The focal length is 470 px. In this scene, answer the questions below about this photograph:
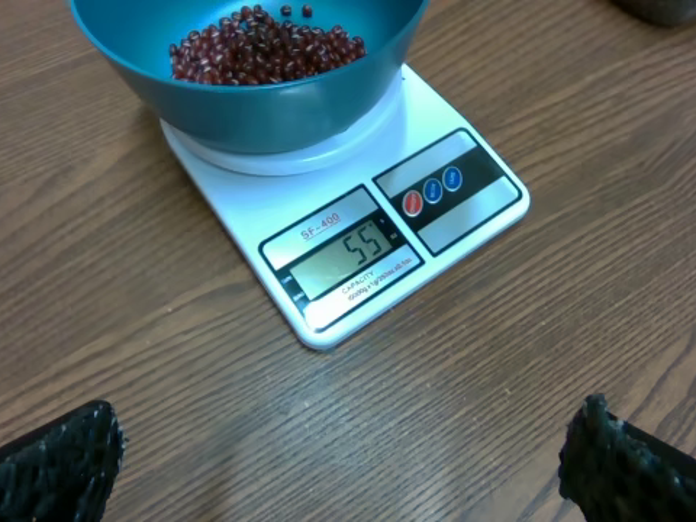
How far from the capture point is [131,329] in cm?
24.1

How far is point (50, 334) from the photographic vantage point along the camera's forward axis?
239 mm

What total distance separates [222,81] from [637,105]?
27.2 cm

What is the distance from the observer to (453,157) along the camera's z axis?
268 millimetres

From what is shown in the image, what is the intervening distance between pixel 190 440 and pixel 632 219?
0.885 feet

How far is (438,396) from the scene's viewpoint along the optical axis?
227 millimetres

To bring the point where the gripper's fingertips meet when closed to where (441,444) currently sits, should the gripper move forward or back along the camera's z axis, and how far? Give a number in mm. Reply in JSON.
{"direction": "forward", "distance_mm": 122}

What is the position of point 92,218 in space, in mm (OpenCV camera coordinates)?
(-148, -25, 271)

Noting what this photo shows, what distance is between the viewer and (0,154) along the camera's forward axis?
0.293 metres

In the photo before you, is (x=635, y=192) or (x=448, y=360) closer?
(x=448, y=360)

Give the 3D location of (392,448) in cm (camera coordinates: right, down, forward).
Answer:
(2.0, 8.7, 21.6)

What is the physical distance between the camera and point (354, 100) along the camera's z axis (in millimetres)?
208

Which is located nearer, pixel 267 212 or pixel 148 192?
pixel 267 212

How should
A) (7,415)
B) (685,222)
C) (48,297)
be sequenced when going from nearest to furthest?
(7,415) < (48,297) < (685,222)

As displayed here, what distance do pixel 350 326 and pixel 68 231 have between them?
0.563 ft

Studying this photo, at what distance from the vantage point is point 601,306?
0.249m

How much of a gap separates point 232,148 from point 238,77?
0.057m

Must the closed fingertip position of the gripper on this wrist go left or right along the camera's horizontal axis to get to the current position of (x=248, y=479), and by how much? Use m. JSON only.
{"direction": "left", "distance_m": 0.044}

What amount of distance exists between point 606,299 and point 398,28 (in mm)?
187

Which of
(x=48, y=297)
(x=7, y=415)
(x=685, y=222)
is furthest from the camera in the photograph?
(x=685, y=222)

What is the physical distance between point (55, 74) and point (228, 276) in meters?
0.206

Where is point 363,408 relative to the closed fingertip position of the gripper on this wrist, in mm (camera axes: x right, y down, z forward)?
(8, 36, 130)

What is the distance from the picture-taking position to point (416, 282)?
239mm

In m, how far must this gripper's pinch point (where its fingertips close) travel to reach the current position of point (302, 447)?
0.133

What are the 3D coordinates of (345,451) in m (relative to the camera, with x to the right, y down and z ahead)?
(-0.001, 0.088, 0.216)

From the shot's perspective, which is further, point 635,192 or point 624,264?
point 635,192

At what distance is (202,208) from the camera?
275 mm
